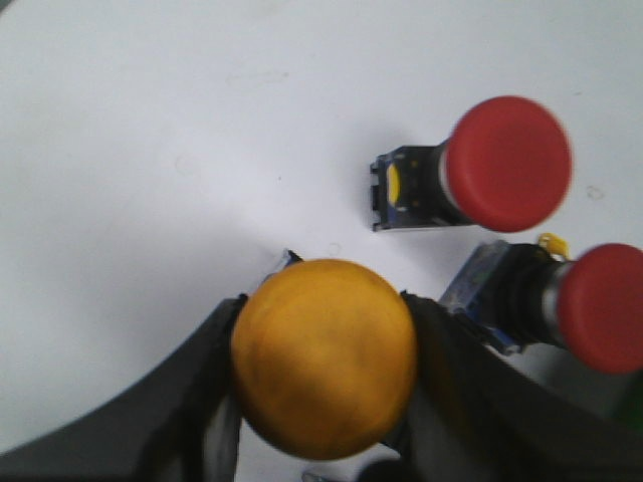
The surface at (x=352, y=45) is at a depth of 21.0 centimetres.
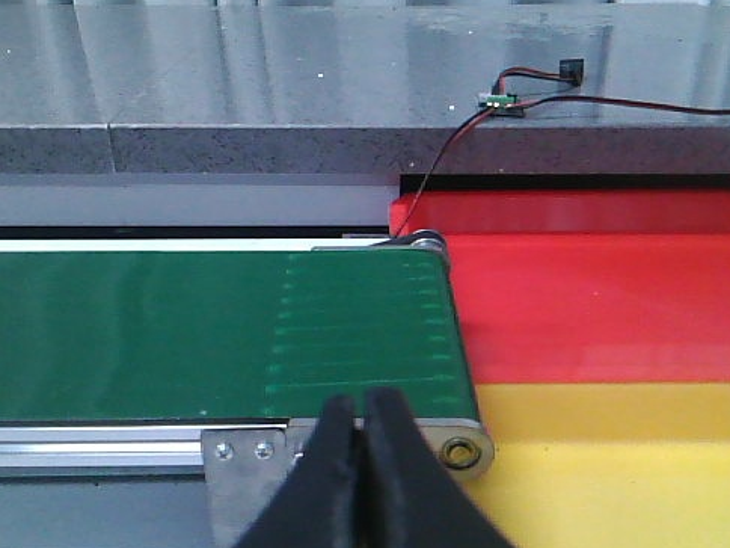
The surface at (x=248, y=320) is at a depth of 36.0 centimetres.
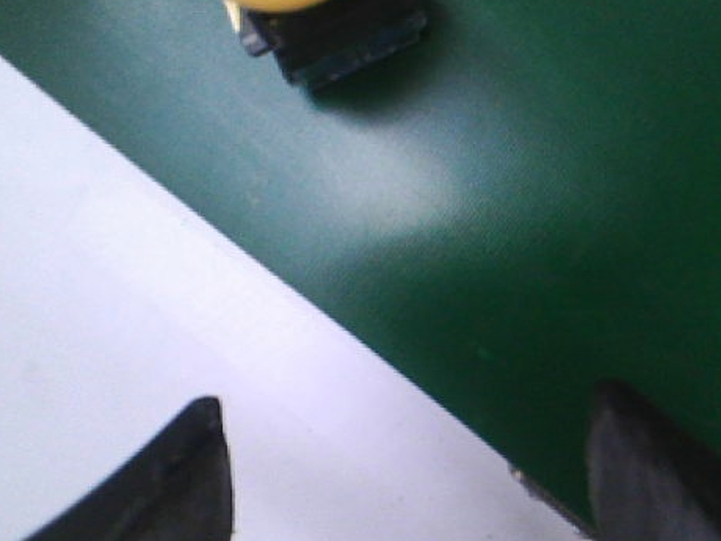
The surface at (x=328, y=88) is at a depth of 19.6 centimetres.
